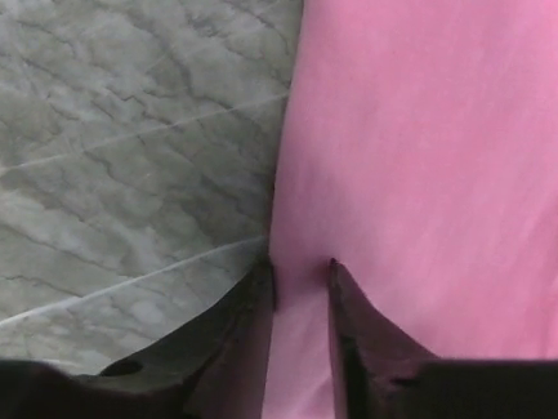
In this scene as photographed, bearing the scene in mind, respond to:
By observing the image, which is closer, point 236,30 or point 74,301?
point 236,30

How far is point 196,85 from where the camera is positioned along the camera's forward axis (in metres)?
0.117

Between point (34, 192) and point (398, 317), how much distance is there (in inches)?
4.49

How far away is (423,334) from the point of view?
17.4 centimetres

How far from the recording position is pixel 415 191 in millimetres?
141

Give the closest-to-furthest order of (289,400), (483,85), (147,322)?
(483,85) < (147,322) < (289,400)

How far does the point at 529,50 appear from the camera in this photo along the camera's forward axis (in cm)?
12.6

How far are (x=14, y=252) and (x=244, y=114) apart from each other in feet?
0.215

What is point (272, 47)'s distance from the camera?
116 mm

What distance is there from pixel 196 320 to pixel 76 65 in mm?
59

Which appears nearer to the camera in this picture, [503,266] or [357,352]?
[357,352]

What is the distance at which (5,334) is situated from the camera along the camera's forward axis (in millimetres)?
140

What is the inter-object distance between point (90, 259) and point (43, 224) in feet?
0.049

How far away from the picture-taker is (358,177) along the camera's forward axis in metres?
0.134

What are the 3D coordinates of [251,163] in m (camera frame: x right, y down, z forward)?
(-0.007, -0.012, 0.132)

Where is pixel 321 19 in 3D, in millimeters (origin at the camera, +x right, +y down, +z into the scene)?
(10, -42, 113)

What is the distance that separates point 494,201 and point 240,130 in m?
0.080

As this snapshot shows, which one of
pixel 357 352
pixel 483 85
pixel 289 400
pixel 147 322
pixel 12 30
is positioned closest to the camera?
pixel 357 352

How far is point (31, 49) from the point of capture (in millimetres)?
106

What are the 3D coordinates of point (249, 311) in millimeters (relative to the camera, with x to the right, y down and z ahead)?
(-6, 21, 107)

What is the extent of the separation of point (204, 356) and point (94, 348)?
82 mm

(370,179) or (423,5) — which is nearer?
(423,5)

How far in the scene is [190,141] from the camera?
0.124 meters
